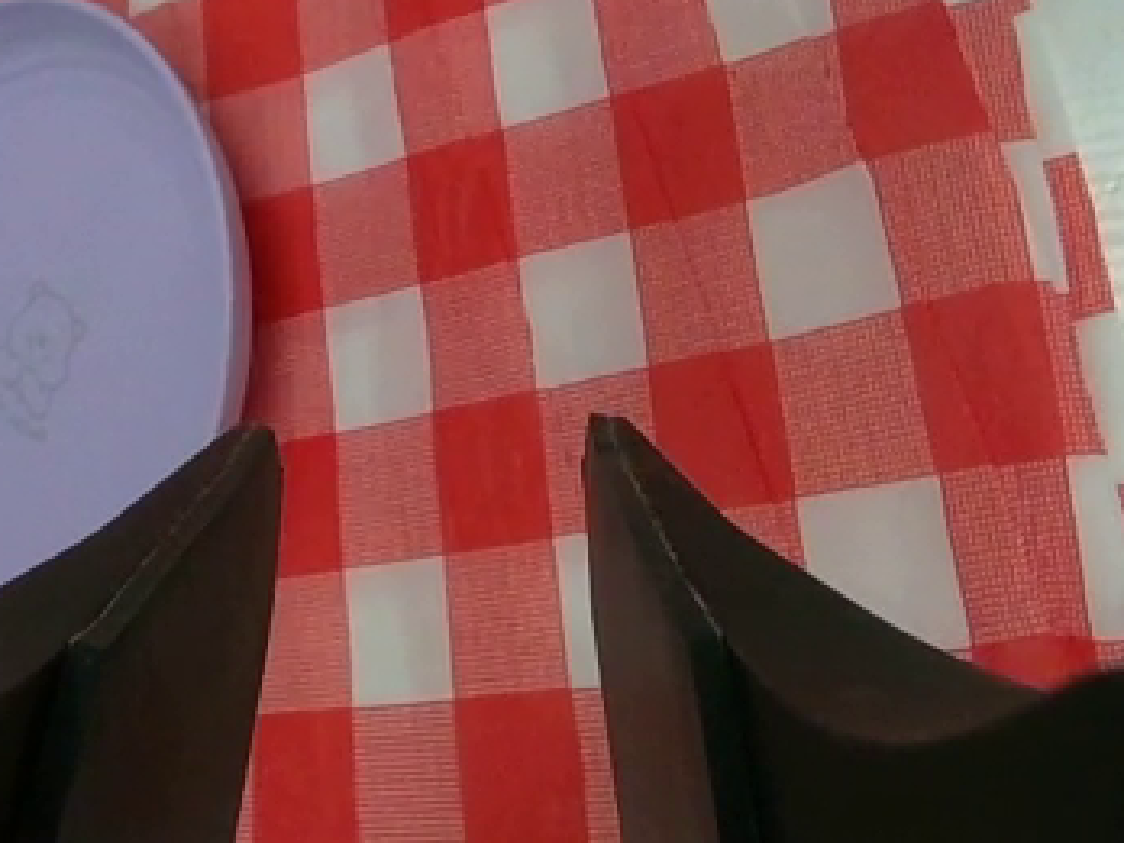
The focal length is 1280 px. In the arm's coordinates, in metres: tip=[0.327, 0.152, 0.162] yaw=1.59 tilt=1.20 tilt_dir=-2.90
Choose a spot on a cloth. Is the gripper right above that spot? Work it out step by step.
Cloth: pixel (586, 14)
Spot straight below the gripper: (774, 524)
Offset right in the image ≈ -0.034 m
Offset up in the image ≈ 0.120 m
Image right, in the arm's axes = (cos(yaw), sin(yaw)) = (cos(1.59), sin(1.59)) = (-0.019, 1.000)
Image up, in the arm's axes = (-sin(yaw), cos(yaw)) = (-1.000, -0.019)
Move = offset right · image right + offset up · image up = -0.034 · (-0.019, 1.000) + 0.120 · (-1.000, -0.019) = (-0.119, -0.036) m
New position = tip + move = (0.327, 0.152) + (-0.119, -0.036) = (0.208, 0.116) m
Distance to move = √((-0.119)² + (-0.036)²) = 0.124 m
Lined up (within 0.02 m)? 0.124 ≥ 0.02, so no
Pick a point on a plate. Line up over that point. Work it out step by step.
Plate: pixel (4, 340)
Spot straight below the gripper: (774, 524)
Offset right in the image ≈ -0.221 m
Offset up in the image ≈ 0.063 m
Image right, in the arm's axes = (cos(yaw), sin(yaw)) = (cos(1.59), sin(1.59)) = (-0.019, 1.000)
Image up, in the arm's axes = (-sin(yaw), cos(yaw)) = (-1.000, -0.019)
Move = offset right · image right + offset up · image up = -0.221 · (-0.019, 1.000) + 0.063 · (-1.000, -0.019) = (-0.059, -0.222) m
New position = tip + move = (0.327, 0.152) + (-0.059, -0.222) = (0.268, -0.070) m
Distance to move = √((-0.059)² + (-0.222)²) = 0.230 m
Lined up already (within 0.02 m)? 0.230 ≥ 0.02, so no
